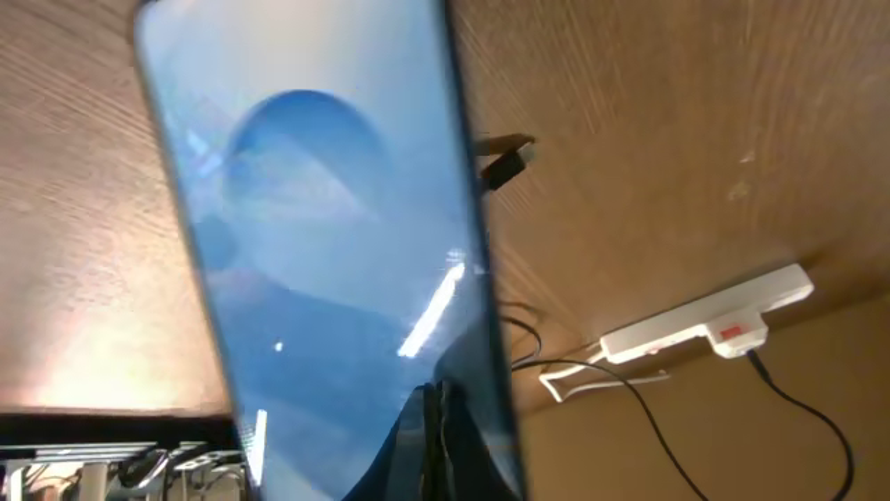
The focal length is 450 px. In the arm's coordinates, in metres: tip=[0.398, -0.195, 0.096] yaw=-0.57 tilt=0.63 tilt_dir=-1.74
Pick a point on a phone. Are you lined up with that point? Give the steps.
Phone: at (303, 88)
Where the gripper would land if lowered vertically: (372, 146)
Error right in the picture ~ -0.015 m
Error up in the picture ~ 0.013 m
Picture right, in the arm's axes = (cos(yaw), sin(yaw)) = (cos(-0.57), sin(-0.57)) = (0.842, -0.540)
Picture up, in the arm's axes = (-sin(yaw), cos(yaw)) = (0.540, 0.842)
Move = error right * picture right + error up * picture up = -0.015 * (0.842, -0.540) + 0.013 * (0.540, 0.842) = (-0.006, 0.019) m
Target = tip + move = (0.398, -0.195) + (-0.006, 0.019) = (0.392, -0.176) m
Length of the move = sqrt((-0.006)**2 + 0.019**2) = 0.01992 m
Lined up (within 0.02 m)? 0.01992 < 0.02, so yes
